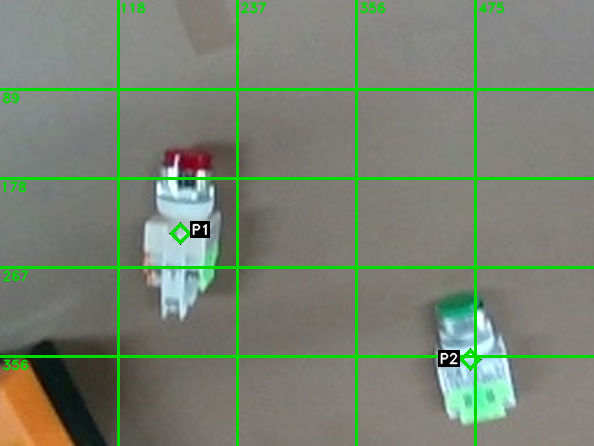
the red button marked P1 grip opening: 3.7 cm
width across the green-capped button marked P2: 3.7 cm
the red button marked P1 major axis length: 8.4 cm
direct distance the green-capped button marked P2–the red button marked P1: 16.1 cm
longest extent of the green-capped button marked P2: 6.9 cm
